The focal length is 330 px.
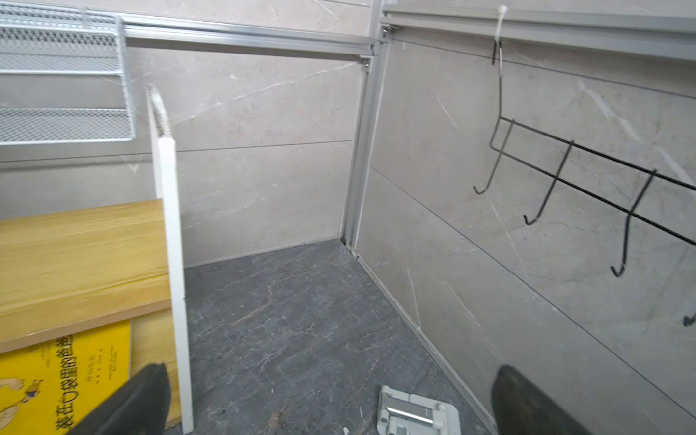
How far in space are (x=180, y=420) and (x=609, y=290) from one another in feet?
1.698

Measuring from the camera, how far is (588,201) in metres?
0.387

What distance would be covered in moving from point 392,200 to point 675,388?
0.461 meters

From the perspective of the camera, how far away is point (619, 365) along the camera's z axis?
396mm

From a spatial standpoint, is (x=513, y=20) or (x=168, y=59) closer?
(x=513, y=20)

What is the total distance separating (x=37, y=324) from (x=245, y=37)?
446mm

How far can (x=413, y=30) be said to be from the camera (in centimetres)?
57.9

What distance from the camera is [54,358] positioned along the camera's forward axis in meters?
0.402

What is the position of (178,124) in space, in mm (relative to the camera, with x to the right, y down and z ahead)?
(-297, -153, 552)

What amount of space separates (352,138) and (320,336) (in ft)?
1.294

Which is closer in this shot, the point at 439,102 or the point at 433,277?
the point at 439,102

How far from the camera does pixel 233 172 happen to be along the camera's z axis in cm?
64.0

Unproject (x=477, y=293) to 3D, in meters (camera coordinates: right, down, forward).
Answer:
(0.204, 0.112, 0.553)

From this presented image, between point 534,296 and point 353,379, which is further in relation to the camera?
point 353,379

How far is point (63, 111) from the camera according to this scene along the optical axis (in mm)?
456

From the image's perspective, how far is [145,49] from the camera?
478 mm

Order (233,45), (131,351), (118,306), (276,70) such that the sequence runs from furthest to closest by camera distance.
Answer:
(276,70) → (233,45) → (131,351) → (118,306)

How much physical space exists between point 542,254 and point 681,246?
0.444 ft

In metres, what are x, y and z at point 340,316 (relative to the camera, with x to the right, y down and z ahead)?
(-0.017, 0.167, 0.619)

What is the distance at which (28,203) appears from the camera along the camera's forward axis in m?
0.498

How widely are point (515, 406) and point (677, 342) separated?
379mm

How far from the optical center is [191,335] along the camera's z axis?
0.537 meters

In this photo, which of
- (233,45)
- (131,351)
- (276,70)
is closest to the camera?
(131,351)
